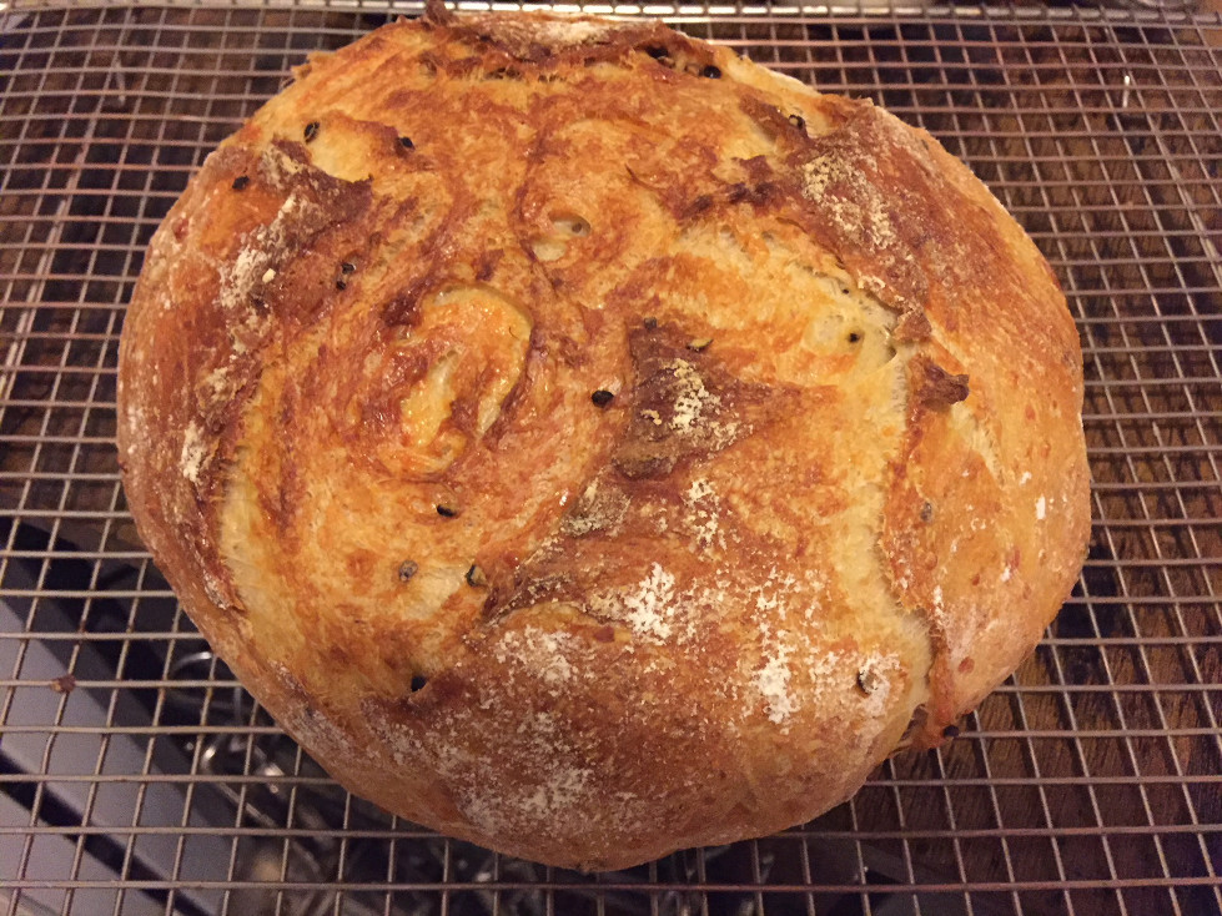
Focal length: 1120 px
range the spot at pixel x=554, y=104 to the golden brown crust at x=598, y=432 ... 9 centimeters
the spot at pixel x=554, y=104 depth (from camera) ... 28 centimeters
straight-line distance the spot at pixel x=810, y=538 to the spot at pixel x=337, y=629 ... 11 centimeters
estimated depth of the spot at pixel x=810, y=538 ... 24 centimeters
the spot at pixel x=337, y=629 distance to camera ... 25 centimeters
